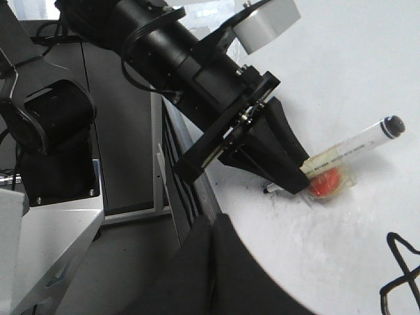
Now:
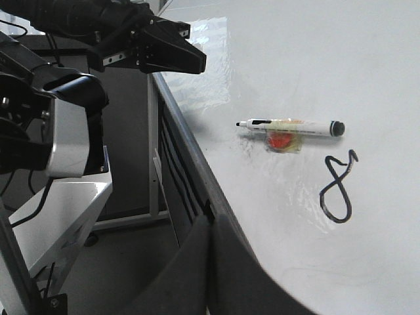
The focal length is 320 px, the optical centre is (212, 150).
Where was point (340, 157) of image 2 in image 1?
[411, 238]
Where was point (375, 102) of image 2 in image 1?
out of view
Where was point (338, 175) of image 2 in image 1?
[409, 269]
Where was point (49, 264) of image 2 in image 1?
[30, 306]
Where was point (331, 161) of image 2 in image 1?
[396, 241]
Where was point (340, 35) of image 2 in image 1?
[405, 46]
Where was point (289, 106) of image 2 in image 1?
[328, 143]
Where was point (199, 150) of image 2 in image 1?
[207, 184]
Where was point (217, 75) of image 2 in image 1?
hidden
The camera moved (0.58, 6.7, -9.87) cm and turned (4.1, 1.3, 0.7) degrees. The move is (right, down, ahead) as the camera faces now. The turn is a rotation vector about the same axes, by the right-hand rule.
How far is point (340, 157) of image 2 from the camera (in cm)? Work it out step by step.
Match in image 1: (411, 238)
Lens distortion: small
Corrected for the turn = (411, 238) rotated by (-4.1, -1.3, -0.7) degrees = (407, 259)
Parallax in y = 259 - 157 = 102 px
Pixels from centre = 259 - 150 = 109 px
Depth = (focal length * move down - pixels from centre * move ahead) / parallax = (320 * 6.7 - 109 * (-9.87)) / 102 = (2144 - (-1075.83)) / 102 = 3219.83 / 102 = 31.6 cm
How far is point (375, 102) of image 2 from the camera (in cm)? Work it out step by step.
Match in image 1: out of view, so can't triangulate
Depth by eye ≈ 31.5 cm
